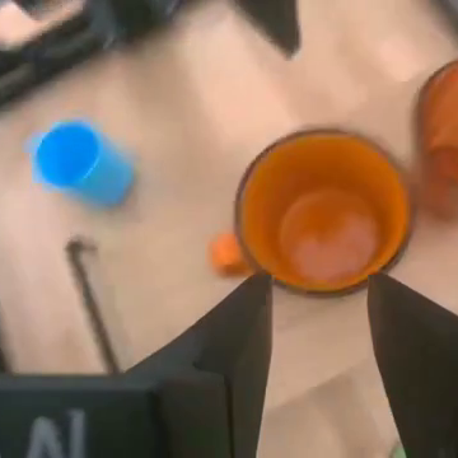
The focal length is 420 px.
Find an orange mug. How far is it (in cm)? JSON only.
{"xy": [325, 196], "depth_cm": 33.9}
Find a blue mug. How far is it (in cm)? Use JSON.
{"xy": [103, 169], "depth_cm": 49.0}
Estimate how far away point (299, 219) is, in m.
0.345
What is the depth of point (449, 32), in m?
0.548
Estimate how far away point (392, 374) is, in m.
0.089
